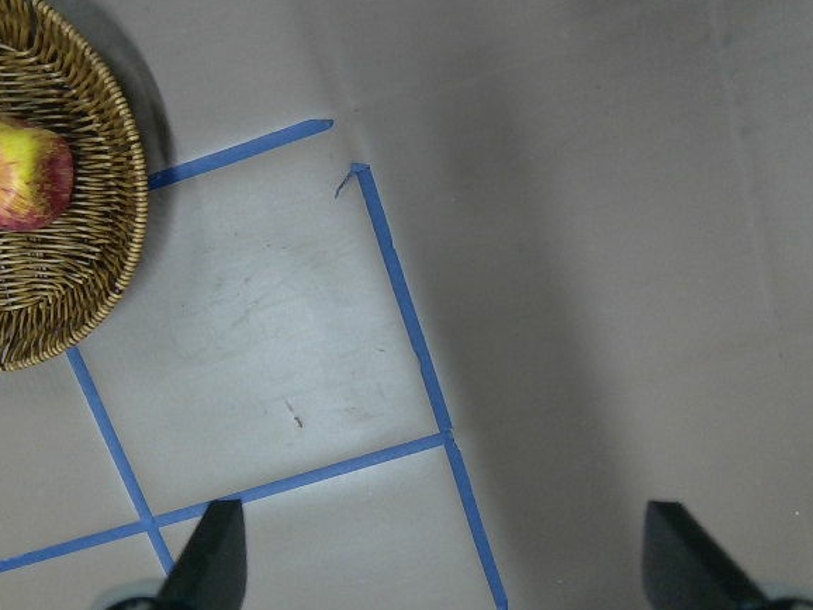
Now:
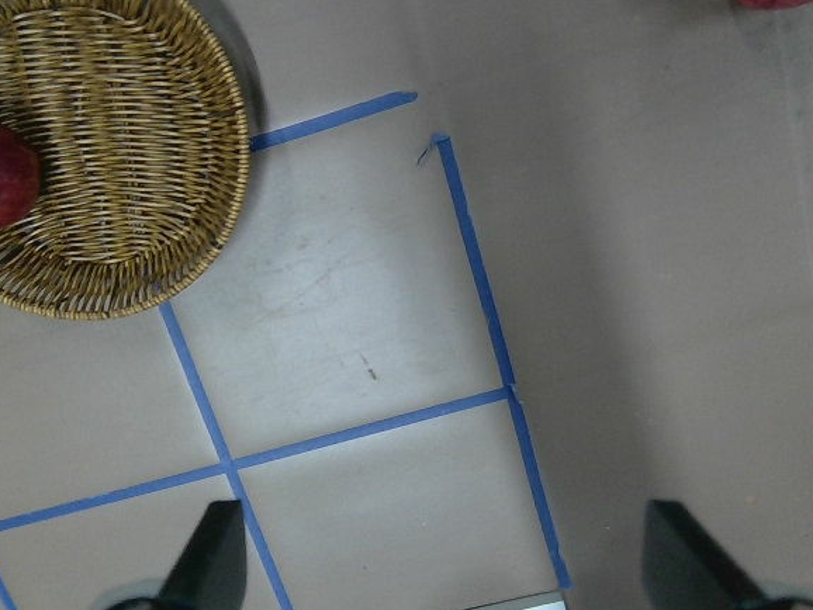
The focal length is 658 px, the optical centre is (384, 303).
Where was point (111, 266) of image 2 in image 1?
[13, 313]
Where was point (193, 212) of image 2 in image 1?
[97, 254]
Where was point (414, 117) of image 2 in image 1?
[330, 146]
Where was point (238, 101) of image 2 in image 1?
[133, 135]
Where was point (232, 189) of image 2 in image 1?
[131, 228]
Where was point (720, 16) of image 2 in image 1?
[652, 31]
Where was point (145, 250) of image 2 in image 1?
[49, 295]
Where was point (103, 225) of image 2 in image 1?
[3, 269]
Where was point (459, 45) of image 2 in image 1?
[374, 69]
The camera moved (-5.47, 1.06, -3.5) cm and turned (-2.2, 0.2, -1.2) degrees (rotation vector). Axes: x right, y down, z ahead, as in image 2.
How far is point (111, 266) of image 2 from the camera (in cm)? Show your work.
In image 1: (13, 313)
Lens distortion: small
With the camera's turn undone = (13, 313) rotated by (2.2, -0.2, 1.2) degrees = (10, 280)
Disparity in x = 10 − 111 = -101 px
Pixels from centre = 10 − 384 = -374 px
Depth = (focal length × move right − pixels from centre × move ahead) ÷ disparity = (658 × (-5.47) − (-374) × (-3.5)) ÷ (-101) = (-3599.26 − 1309) ÷ (-101) = -4908.26 ÷ (-101) = 48.6 cm
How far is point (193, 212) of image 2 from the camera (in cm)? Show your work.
In image 1: (97, 254)
Lens distortion: small
With the camera's turn undone = (97, 254) rotated by (2.2, -0.2, 1.2) degrees = (95, 222)
Disparity in x = 95 − 193 = -98 px
Pixels from centre = 95 − 384 = -289 px
Depth = (focal length × move right − pixels from centre × move ahead) ÷ disparity = (658 × (-5.47) − (-289) × (-3.5)) ÷ (-98) = (-3599.26 − 1011.5) ÷ (-98) = -4610.76 ÷ (-98) = 47.0 cm
